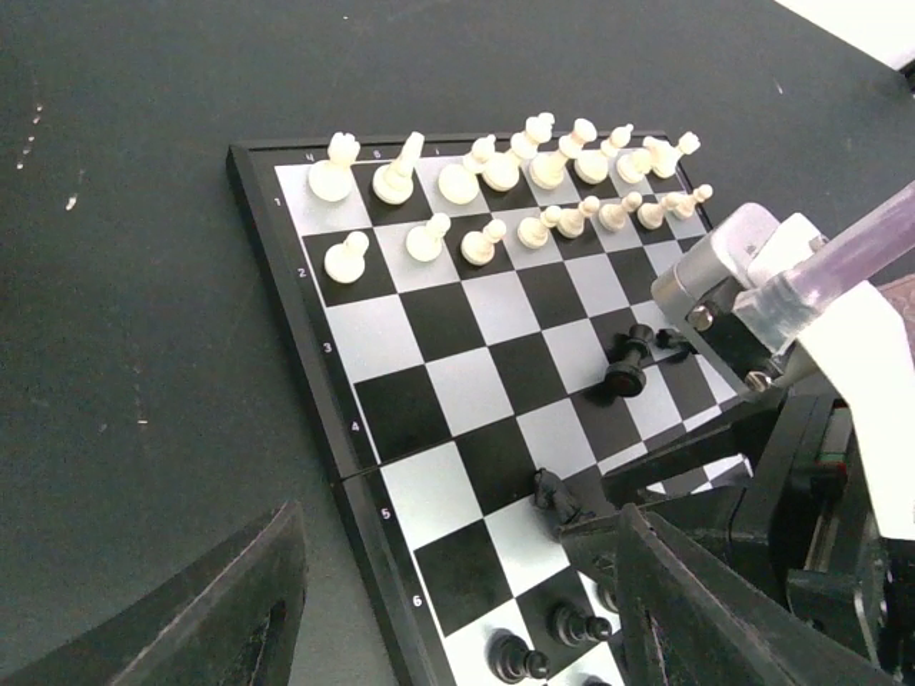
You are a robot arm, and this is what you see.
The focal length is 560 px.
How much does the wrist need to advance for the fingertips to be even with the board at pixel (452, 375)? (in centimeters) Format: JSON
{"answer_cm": 13.1}
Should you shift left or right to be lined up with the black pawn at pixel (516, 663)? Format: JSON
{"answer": "right"}
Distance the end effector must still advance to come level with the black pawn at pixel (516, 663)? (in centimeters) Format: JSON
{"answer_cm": 5.5}
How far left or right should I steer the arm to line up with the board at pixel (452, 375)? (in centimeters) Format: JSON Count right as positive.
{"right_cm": -0.5}
